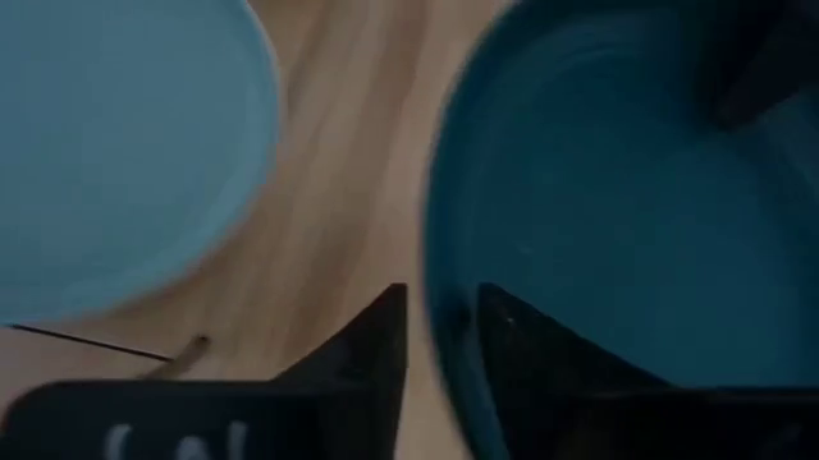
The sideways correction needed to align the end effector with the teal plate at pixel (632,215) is 6.9 cm right.
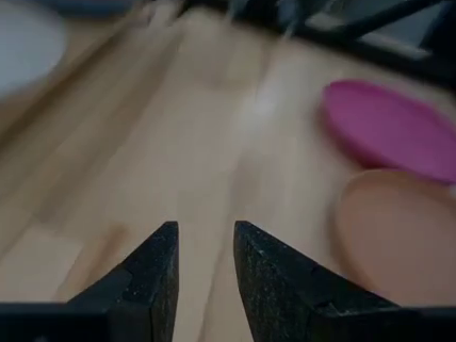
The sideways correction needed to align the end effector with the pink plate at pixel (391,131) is 26.4 cm right.
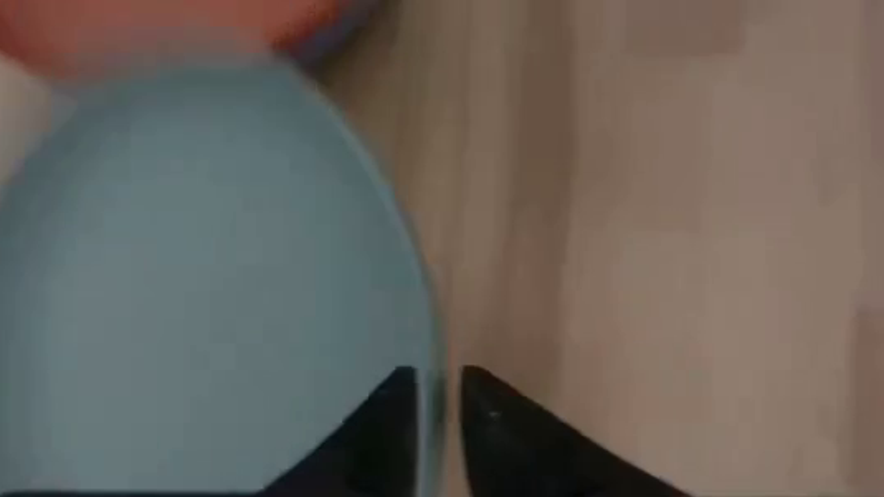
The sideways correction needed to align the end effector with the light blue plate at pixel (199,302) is 7.7 cm left.
